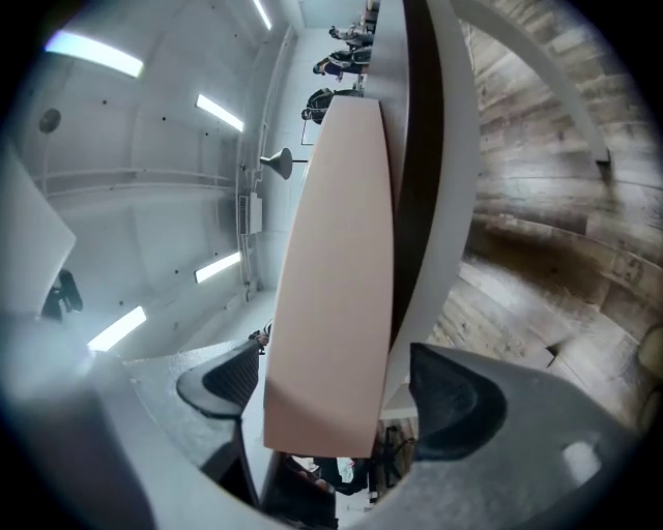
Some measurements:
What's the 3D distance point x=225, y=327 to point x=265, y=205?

3.22 meters

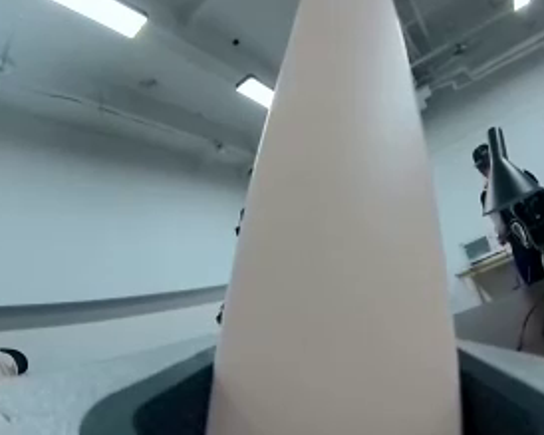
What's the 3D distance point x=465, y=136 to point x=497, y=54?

1.13 meters

